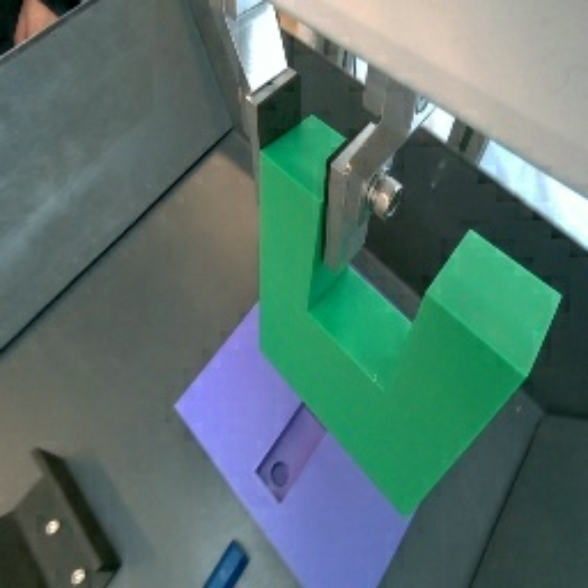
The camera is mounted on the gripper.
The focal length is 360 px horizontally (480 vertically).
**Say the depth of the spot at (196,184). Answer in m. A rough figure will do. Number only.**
0.56

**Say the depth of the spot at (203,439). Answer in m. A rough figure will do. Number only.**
0.36

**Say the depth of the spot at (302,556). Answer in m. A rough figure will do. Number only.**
0.32

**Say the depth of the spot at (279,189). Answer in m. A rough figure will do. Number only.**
0.14

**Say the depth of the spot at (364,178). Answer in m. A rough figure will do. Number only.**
0.11

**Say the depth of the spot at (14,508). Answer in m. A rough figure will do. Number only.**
0.38

